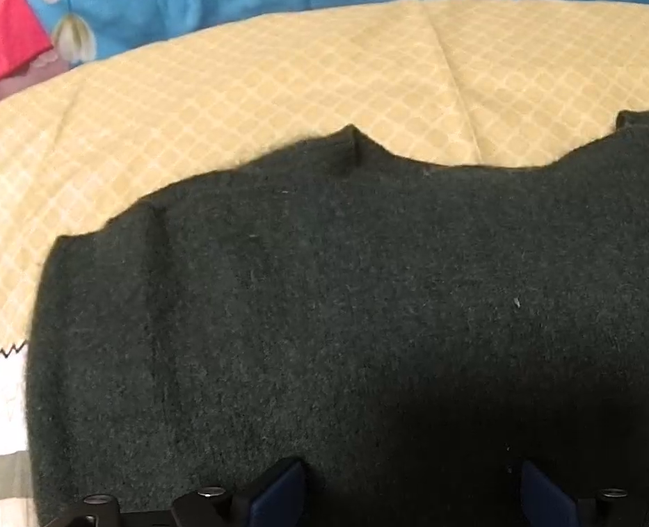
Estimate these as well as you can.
What's the camera's distance to the yellow checked bedcover at (269,93)? Round it. Answer in a sentence. Answer "n/a" if you can't see it.
=> From the viewpoint of this photo, the yellow checked bedcover at (269,93) is 10 inches away.
What's the z-distance of the spot at pixel (378,493) from the camera? Round it. Answer in a sentence.
=> Seen from the camera, the spot at pixel (378,493) lies at a depth of 6 inches.
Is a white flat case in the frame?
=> no
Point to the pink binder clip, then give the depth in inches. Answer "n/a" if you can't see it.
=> n/a
Give the pixel coordinates of the dark green woolly garment. Answer "n/a" if you can't see it.
=> (465,315)
